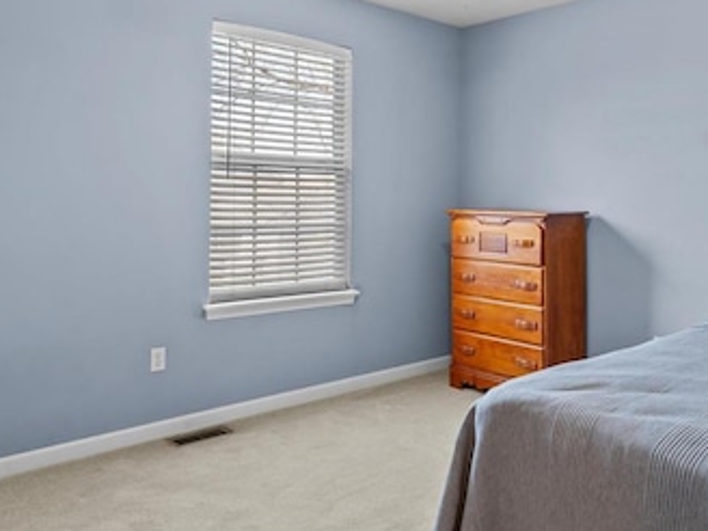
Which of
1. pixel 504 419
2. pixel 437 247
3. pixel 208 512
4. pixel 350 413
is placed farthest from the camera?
pixel 437 247

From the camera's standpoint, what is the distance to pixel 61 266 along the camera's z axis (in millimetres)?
3414

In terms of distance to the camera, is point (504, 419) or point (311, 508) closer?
point (504, 419)

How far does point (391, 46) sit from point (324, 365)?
2.18m

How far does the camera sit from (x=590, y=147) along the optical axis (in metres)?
4.30

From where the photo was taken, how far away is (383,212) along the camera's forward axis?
15.3 feet

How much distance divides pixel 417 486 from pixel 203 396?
1444 millimetres

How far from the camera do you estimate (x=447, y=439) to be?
11.8ft

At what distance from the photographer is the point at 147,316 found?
12.2ft

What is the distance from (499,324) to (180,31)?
2535 mm

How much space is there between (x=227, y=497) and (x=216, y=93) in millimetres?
2124

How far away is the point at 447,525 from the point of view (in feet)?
6.79

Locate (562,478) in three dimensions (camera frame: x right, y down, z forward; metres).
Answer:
(0.57, 0.57, 1.85)

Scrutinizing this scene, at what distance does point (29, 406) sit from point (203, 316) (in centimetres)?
92

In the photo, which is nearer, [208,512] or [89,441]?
[208,512]

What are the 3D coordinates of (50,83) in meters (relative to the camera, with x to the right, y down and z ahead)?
(-1.39, -0.85, 3.31)

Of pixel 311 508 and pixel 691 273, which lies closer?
pixel 311 508

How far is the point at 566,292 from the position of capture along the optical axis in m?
4.23

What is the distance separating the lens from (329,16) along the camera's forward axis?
4.27 m

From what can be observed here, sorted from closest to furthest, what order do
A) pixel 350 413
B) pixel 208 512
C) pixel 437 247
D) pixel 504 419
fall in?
pixel 504 419, pixel 208 512, pixel 350 413, pixel 437 247

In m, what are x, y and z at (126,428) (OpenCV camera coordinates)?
(-1.12, 0.81, 3.67)

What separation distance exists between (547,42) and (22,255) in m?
3.38

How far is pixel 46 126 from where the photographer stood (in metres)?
3.31
